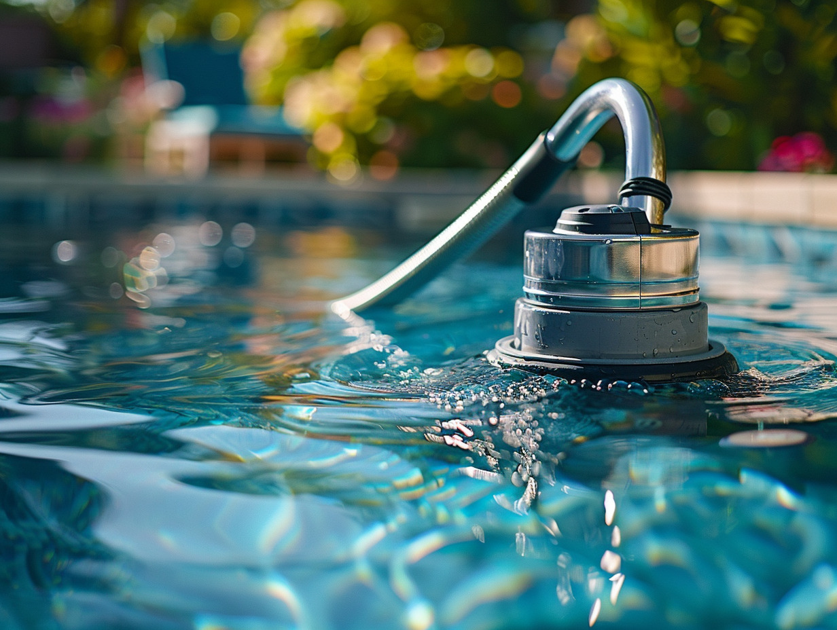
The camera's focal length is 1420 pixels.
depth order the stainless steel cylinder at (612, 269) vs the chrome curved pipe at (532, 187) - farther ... chrome curved pipe
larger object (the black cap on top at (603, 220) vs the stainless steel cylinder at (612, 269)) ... stainless steel cylinder
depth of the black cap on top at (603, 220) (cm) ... 111.7
